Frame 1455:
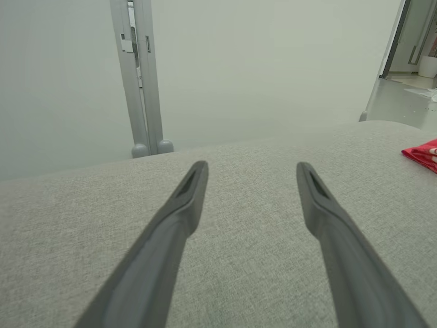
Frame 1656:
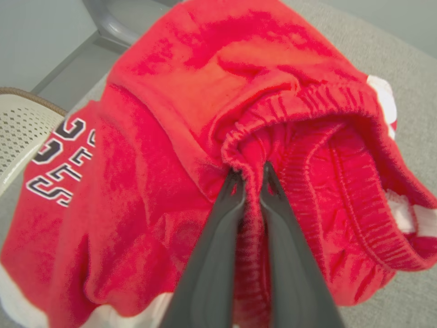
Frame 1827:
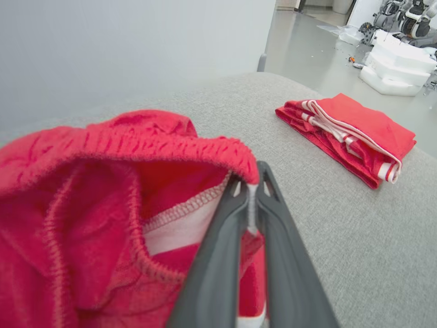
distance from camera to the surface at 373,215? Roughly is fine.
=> Maybe 22 cm.
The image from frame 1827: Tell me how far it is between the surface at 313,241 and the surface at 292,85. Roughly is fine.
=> It's about 37 cm.
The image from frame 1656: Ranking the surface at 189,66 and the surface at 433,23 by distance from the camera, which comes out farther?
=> The surface at 433,23 is farther.
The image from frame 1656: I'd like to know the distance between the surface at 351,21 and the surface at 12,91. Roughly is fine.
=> About 55 cm, straight-line.
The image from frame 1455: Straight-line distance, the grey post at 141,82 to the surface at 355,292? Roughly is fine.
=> ~59 cm
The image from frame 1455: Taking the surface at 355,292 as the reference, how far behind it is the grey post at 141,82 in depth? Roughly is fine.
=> Something like 50 cm.
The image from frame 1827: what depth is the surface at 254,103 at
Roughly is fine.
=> It's roughly 35 cm from the lens.
